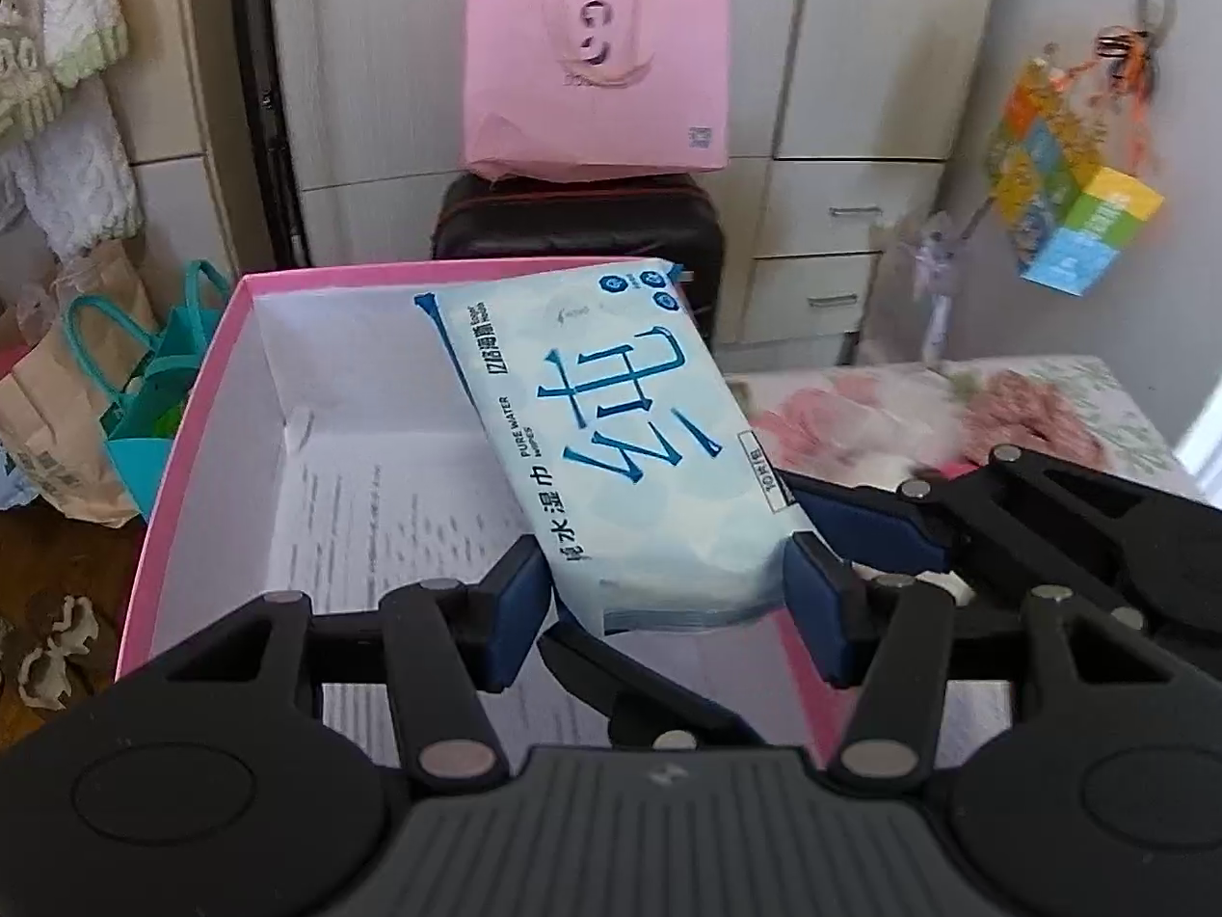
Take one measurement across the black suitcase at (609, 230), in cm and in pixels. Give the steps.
Real span ≈ 36.2 cm
Edges: (453, 183), (722, 265)
Apparent span = √((722 - 453)² + (265 - 183)²) = 281 px
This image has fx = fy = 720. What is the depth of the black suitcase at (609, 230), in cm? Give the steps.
Depth = focal length · real span / apparent span = 720 · 36.2 / 281 = 92.8 cm
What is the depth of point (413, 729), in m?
0.07
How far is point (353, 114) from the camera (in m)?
0.84
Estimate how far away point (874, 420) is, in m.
0.37
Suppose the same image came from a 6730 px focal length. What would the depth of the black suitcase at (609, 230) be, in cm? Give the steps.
Depth = focal length · real span / apparent span = 6730 · 36.2 / 281 = 867.0 cm
